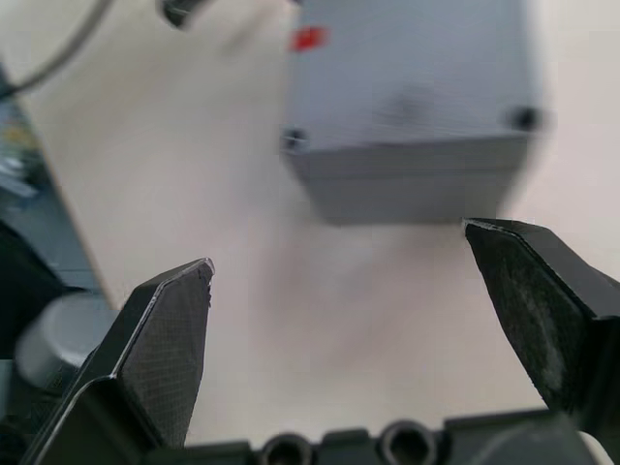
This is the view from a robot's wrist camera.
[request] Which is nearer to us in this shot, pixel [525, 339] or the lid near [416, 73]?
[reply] pixel [525, 339]
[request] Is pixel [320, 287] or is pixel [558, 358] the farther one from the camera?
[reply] pixel [320, 287]
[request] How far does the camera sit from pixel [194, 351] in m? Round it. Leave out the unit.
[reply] 0.08
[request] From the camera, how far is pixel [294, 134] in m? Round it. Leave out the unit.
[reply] 0.11
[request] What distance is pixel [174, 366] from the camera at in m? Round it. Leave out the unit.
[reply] 0.07
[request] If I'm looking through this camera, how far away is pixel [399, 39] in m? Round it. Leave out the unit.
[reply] 0.11
